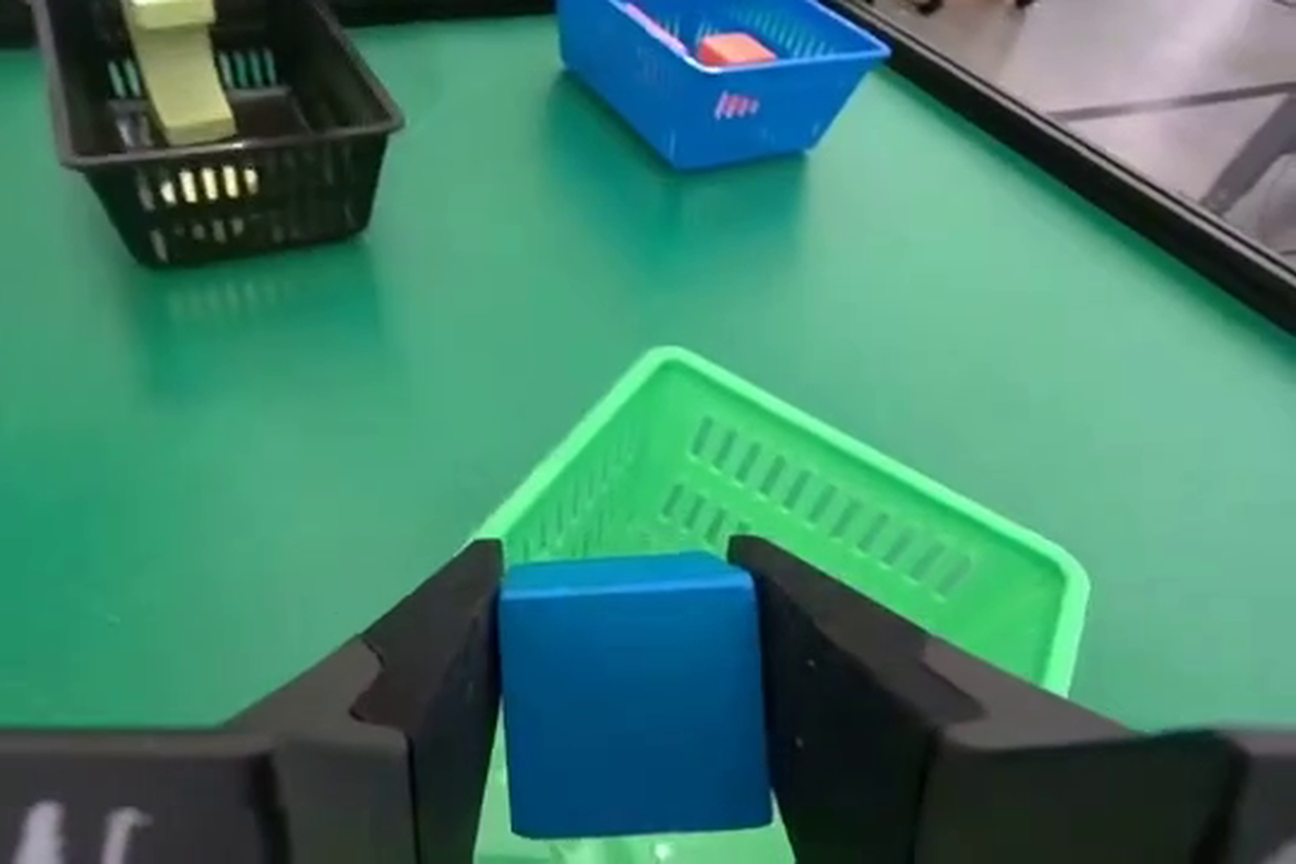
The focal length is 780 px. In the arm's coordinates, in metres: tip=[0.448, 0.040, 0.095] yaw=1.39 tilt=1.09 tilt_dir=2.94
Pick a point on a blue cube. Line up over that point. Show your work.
Blue cube: pixel (632, 692)
Going straight down, the gripper lands at: (559, 795)
Gap right in the picture ≈ 0.000 m
Gap up in the picture ≈ -0.023 m (measured parallel to the ground, though from here the point appears above the landing spot)
Picture right, in the arm's axes = (cos(yaw), sin(yaw)) = (cos(1.39), sin(1.39)) = (0.180, 0.984)
Picture up, in the arm's axes = (-sin(yaw), cos(yaw)) = (-0.984, 0.180)
Move = gap right * picture right + gap up * picture up = 0.000 * (0.180, 0.984) + (-0.023) * (-0.984, 0.180) = (0.023, -0.004) m
Goal = tip + move = (0.448, 0.040) + (0.023, -0.004) = (0.471, 0.036) m
Length of the move = sqrt(0.023^2 + (-0.004)^2) = 0.023 m
Lined up to begin with (within 0.02 m)? 0.023 >= 0.02, so no
